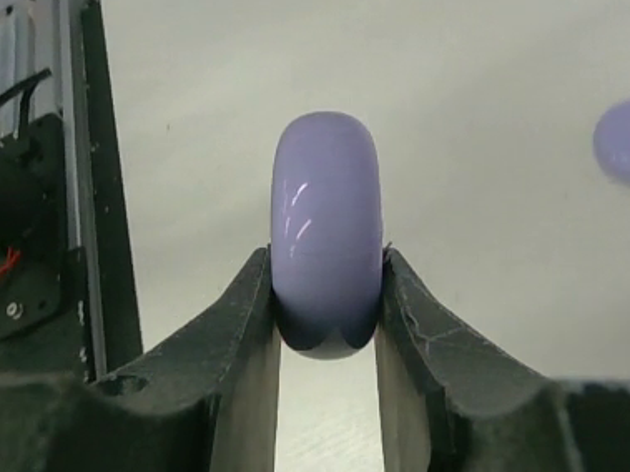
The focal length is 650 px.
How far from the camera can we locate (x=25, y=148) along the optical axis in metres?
0.530

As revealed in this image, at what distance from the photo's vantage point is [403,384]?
0.294 ft

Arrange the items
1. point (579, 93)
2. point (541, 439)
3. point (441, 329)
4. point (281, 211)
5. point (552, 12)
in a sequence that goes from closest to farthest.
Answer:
point (541, 439) < point (441, 329) < point (281, 211) < point (579, 93) < point (552, 12)

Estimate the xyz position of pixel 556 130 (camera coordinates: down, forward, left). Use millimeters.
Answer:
(-61, 365, -139)

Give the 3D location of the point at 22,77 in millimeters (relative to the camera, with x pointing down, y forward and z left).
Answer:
(-150, 609, 275)

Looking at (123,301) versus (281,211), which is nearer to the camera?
(281,211)

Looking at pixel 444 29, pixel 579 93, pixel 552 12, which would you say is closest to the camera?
pixel 579 93

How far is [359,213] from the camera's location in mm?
113

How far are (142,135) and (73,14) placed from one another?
224mm

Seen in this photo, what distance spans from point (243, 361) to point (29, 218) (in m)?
0.436

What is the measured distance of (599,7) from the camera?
0.390 m

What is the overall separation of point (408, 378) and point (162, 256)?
0.379 m

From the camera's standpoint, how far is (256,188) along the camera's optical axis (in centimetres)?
43.7

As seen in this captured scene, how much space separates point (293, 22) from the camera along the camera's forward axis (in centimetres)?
49.8

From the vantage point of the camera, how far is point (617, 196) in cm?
33.4

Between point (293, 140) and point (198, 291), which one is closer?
point (293, 140)

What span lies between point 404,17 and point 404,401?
0.410 meters

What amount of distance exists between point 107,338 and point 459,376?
1.285ft

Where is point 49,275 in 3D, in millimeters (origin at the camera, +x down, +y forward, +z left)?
(27, 461, 185)

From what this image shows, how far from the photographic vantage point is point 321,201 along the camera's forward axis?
0.113m

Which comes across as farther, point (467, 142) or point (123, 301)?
point (123, 301)

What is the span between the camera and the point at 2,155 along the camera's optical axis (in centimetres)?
46.4

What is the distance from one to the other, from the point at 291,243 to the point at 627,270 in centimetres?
25.8
